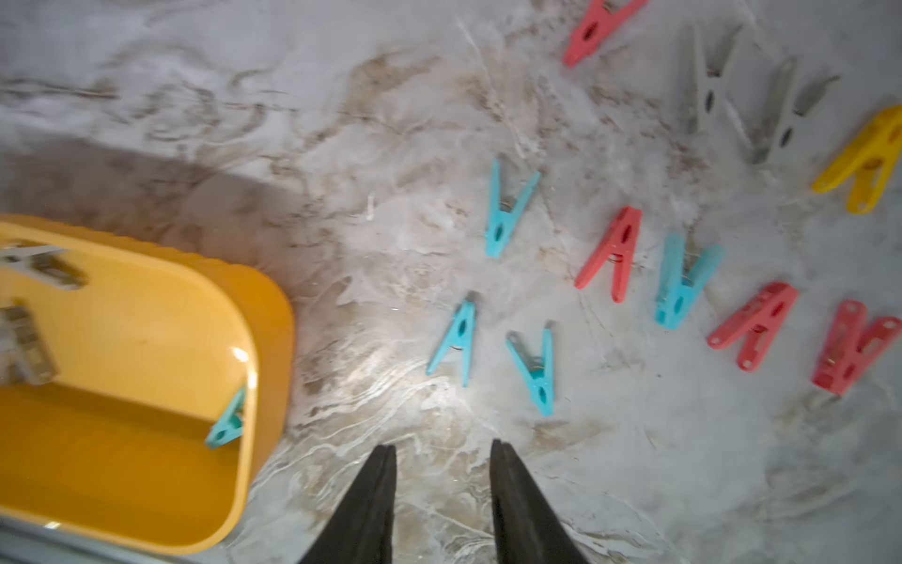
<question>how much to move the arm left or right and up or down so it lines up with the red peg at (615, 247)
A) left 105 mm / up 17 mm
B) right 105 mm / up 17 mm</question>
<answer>B</answer>
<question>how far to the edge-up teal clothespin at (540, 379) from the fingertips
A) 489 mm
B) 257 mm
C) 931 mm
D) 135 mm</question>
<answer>D</answer>
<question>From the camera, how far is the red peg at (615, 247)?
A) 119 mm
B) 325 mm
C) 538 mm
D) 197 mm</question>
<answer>D</answer>
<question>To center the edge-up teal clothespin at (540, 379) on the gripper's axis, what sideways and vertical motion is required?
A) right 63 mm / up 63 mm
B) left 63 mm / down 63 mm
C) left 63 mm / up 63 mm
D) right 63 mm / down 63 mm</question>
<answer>D</answer>
